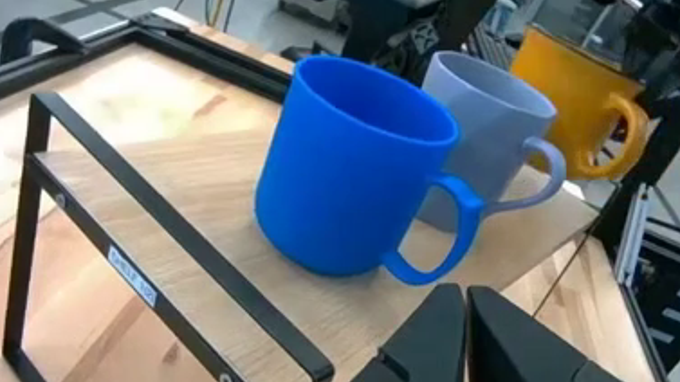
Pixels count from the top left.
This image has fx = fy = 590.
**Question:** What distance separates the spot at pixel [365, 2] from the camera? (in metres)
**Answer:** 1.189

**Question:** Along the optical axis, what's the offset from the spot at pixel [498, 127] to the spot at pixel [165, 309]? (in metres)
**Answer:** -0.087

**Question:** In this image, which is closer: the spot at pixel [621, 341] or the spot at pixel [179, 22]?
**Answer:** spot at pixel [621, 341]

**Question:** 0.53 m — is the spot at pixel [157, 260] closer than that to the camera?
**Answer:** yes

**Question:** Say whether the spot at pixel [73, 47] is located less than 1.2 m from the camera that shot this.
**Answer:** yes

